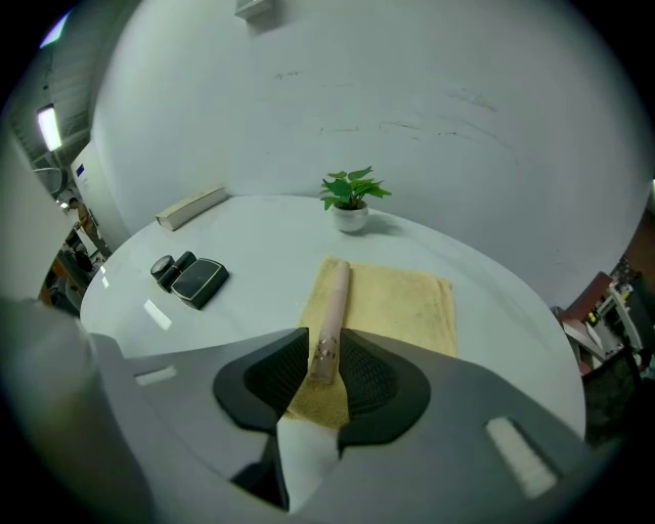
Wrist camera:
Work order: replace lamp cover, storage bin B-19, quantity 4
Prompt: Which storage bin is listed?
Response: B-19

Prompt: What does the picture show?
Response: A gripper reaches over a white round table with a pink tube on a yellow cloth, a small potted plant, a few dark items and a pale box.

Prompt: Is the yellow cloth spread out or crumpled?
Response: Spread out flat

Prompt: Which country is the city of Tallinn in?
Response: Estonia

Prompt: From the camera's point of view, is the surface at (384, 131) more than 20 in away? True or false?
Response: false

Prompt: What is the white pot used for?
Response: Holding a plant

